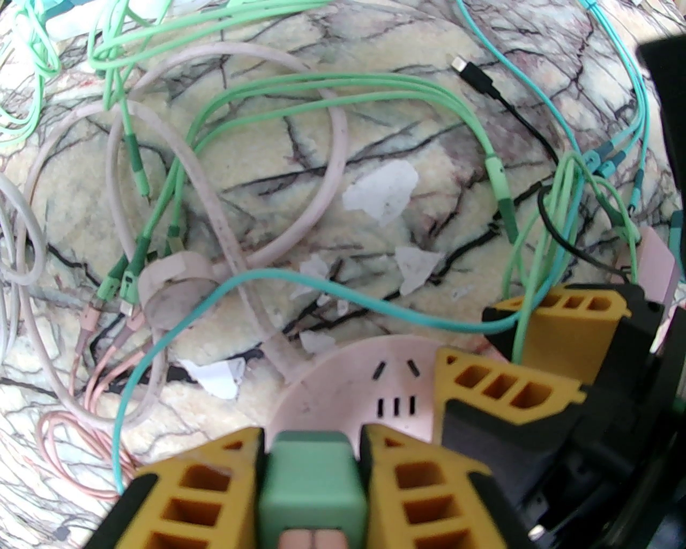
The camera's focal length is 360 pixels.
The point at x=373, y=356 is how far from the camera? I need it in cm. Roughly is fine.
From the viewpoint of this photo, the point at x=373, y=356 is 12 cm away.
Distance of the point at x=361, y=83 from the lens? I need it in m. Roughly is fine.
Seen from the camera, the point at x=361, y=83 lies at a depth of 0.16 m.
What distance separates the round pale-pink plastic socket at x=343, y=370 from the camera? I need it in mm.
In camera coordinates, the round pale-pink plastic socket at x=343, y=370 has a depth of 118 mm.
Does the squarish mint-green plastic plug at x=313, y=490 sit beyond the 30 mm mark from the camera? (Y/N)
Y
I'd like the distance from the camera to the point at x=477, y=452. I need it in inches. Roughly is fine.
Seen from the camera, the point at x=477, y=452 lies at a depth of 3 in.
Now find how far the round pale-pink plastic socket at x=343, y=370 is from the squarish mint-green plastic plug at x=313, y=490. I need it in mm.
Straight-line distance, the squarish mint-green plastic plug at x=313, y=490 to the round pale-pink plastic socket at x=343, y=370: 55 mm.
